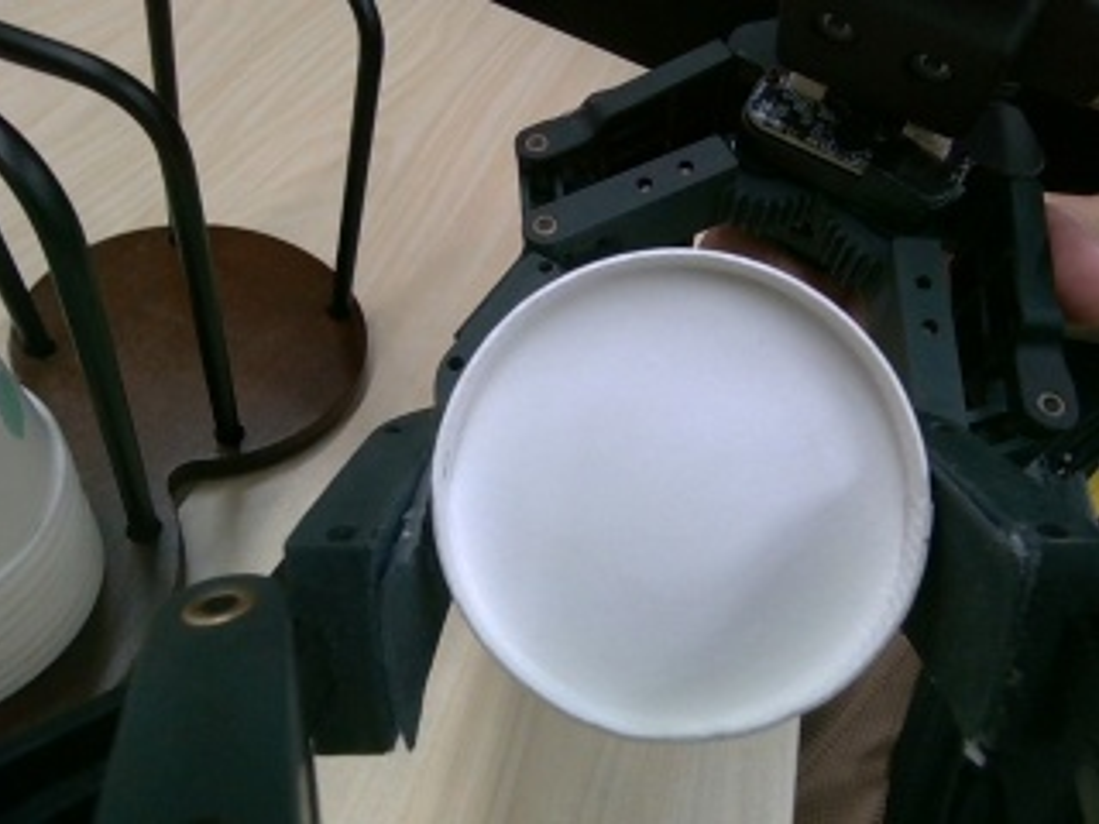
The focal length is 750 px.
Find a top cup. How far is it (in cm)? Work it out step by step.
Location: (685, 475)
Opposite edges: (434, 494), (925, 494)
Apparent span = 925 - 434 = 491 px
True span ~ 5.3 cm
Distance = focal length * true span / apparent span = 750 * 5.3 / 491 = 8.1 cm
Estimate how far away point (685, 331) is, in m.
0.084
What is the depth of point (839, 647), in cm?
7.9
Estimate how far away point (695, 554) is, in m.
0.082
